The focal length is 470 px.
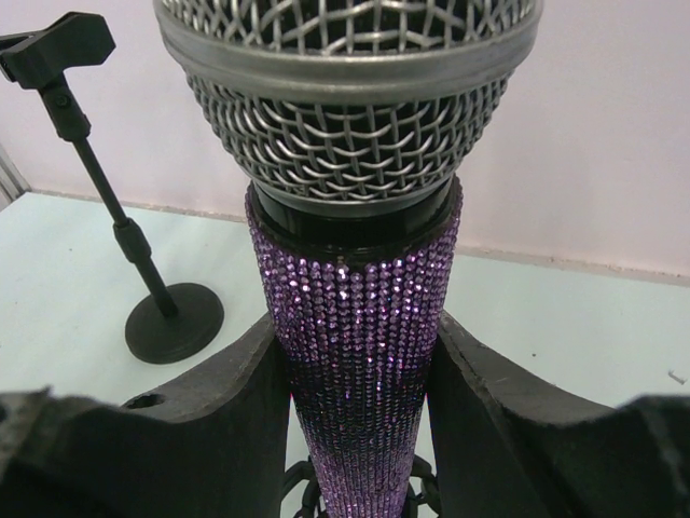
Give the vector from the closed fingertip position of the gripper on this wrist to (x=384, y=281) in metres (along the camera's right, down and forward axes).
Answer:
(0.002, -0.014, -0.069)

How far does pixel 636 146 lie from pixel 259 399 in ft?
1.64

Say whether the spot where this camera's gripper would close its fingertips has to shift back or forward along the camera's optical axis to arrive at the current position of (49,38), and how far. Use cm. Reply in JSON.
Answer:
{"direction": "forward", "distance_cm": 18.3}

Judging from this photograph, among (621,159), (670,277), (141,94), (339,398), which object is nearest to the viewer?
(339,398)

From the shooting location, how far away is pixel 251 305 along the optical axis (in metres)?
0.56

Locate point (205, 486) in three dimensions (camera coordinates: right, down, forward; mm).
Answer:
(-19, 31, 63)

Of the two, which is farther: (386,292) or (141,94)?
(141,94)

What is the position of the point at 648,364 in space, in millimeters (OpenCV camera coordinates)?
(300, 104, 443)

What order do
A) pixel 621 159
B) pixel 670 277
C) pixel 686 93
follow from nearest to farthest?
pixel 686 93
pixel 621 159
pixel 670 277

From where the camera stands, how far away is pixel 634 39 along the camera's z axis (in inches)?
15.67

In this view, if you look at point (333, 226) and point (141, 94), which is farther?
point (141, 94)

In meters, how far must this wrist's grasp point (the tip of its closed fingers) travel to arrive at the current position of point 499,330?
0.38

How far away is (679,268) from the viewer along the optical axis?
1.738ft

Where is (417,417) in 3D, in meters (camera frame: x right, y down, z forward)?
(0.020, 0.044, 0.128)

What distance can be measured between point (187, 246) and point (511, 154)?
43.7cm

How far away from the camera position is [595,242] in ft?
1.78

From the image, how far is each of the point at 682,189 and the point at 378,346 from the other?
0.52 meters

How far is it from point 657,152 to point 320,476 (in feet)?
1.57

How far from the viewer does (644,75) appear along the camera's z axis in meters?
0.41

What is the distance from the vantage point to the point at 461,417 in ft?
0.30

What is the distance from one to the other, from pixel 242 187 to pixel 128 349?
26.3 centimetres

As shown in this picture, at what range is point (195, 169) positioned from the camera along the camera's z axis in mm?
669

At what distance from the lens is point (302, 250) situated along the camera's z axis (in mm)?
78

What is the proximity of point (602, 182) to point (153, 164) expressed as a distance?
1.952 feet

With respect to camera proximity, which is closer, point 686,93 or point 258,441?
point 258,441

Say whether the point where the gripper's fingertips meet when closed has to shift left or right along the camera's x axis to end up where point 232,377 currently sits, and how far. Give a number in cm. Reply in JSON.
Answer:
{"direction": "left", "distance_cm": 2.6}

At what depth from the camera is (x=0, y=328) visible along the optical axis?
1.853ft
